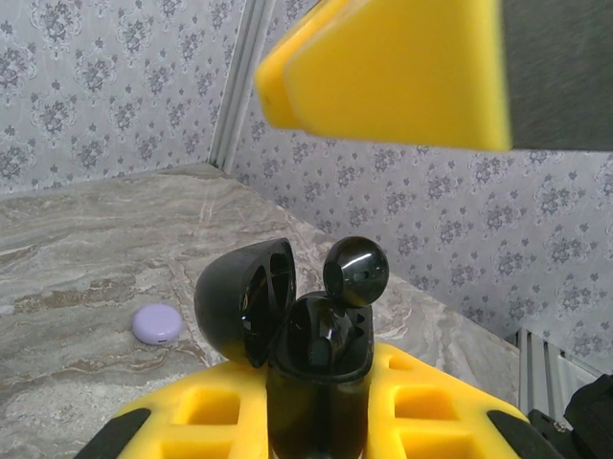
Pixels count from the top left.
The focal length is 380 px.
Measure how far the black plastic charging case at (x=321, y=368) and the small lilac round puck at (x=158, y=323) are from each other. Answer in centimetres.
37.0

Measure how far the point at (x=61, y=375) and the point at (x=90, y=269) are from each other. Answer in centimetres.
15.1

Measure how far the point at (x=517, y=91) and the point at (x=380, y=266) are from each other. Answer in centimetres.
4.1

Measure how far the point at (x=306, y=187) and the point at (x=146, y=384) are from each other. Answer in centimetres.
55.3

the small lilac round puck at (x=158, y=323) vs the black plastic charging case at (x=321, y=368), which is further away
small lilac round puck

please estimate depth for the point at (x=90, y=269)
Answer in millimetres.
449

